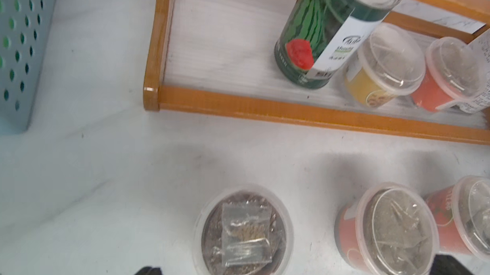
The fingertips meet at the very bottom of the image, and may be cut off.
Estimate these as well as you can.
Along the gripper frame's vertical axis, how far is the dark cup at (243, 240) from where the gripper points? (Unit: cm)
down by 5.9
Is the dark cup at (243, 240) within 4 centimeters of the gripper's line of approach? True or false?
false
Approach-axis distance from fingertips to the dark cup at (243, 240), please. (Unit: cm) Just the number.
6.5
